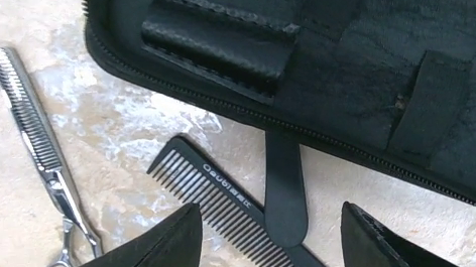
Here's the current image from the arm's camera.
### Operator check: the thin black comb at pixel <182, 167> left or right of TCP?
Left

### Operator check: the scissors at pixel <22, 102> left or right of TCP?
Left

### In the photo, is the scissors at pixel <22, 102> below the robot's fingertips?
No

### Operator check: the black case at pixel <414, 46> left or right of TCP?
Right

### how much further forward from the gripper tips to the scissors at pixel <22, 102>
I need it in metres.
0.062 metres

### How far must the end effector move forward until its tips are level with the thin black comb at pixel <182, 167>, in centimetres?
4.1 centimetres

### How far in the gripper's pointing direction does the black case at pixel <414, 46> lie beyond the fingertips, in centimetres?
4.8 centimetres

